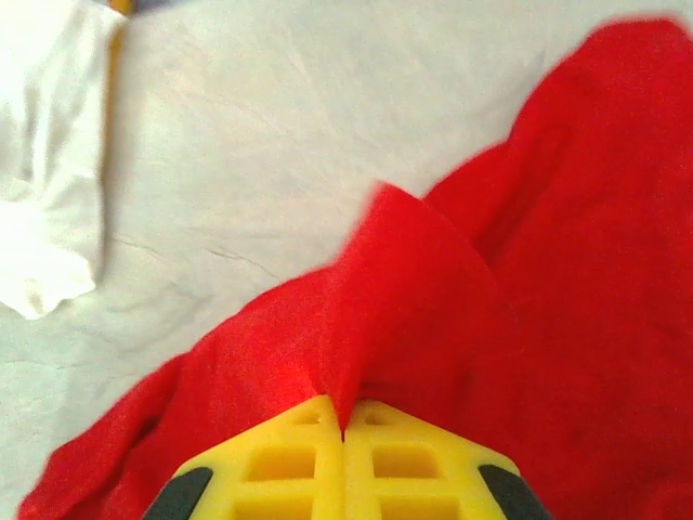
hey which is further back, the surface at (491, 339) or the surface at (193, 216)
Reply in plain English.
Of the pair the surface at (491, 339) and the surface at (193, 216), the one farther out is the surface at (193, 216).

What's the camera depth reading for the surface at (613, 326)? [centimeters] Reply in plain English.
The surface at (613, 326) appears at a camera distance of 18.6 centimeters.

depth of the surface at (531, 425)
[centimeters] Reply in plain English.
The estimated depth of the surface at (531, 425) from the camera is 17.8 centimeters.

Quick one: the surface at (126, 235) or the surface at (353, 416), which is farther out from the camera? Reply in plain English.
Between the surface at (126, 235) and the surface at (353, 416), the one that lies farther from the camera is the surface at (126, 235).

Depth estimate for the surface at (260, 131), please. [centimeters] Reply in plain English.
In this image, the depth of the surface at (260, 131) is roughly 27.4 centimeters.

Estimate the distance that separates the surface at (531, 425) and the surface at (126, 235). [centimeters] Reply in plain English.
The surface at (126, 235) lies at a distance from the surface at (531, 425) of about 25.4 centimeters.

